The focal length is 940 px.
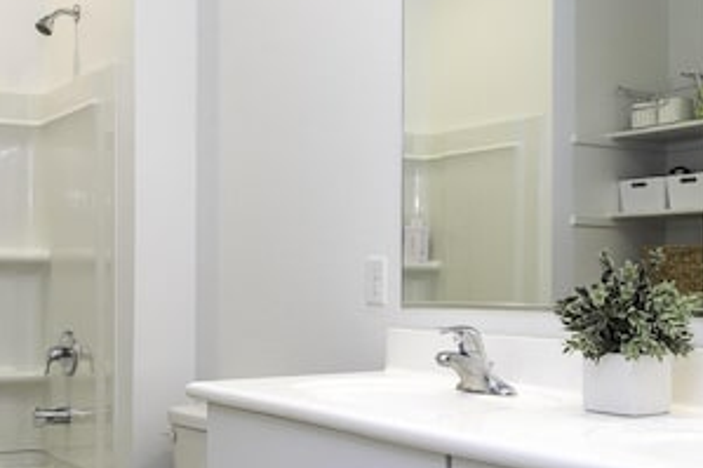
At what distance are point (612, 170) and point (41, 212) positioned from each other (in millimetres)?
2395

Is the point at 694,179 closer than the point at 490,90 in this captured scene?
Yes

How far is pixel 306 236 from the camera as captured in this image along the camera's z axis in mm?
2564

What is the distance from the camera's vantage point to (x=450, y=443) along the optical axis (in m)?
1.36

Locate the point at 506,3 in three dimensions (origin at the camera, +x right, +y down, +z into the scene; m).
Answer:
(0.33, -0.50, 2.16)

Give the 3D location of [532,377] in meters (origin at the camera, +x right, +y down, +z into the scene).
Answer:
(0.37, 0.30, 1.99)

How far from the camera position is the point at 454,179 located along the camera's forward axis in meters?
2.25

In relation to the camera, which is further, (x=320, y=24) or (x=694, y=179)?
(x=320, y=24)

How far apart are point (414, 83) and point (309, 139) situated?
1.20ft

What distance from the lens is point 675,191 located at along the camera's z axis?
1.81 metres

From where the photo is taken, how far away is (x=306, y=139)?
2.57 m

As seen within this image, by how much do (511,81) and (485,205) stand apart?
28 cm

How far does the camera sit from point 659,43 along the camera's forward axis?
6.04 feet

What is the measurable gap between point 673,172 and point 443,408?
602 millimetres

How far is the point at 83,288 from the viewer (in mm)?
3210

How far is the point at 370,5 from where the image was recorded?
2.42 metres

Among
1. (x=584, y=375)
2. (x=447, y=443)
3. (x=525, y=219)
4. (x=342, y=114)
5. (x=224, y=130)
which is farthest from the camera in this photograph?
(x=224, y=130)

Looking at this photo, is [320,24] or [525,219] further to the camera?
[320,24]

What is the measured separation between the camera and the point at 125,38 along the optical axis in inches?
120

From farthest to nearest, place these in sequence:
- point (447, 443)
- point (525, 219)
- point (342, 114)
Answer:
point (342, 114)
point (525, 219)
point (447, 443)

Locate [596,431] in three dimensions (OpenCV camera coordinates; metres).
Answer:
(0.36, 0.29, 1.44)

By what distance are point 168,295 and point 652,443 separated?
76.2 inches

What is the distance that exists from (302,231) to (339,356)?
36cm
